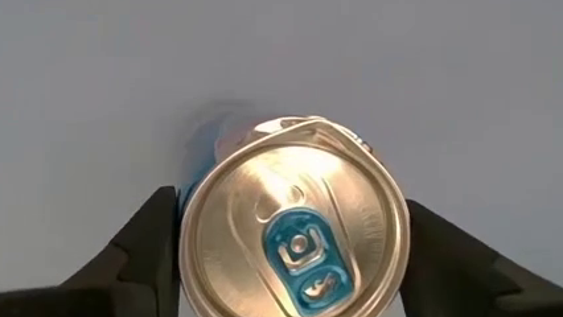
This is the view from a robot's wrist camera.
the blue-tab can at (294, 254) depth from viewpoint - 11 centimetres.
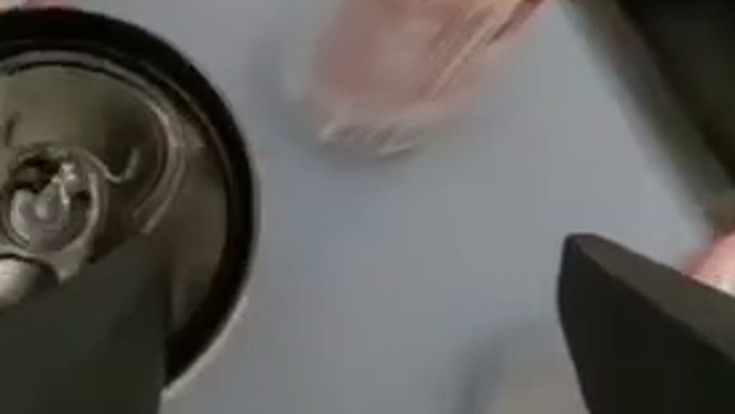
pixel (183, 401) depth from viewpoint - 25 centimetres.
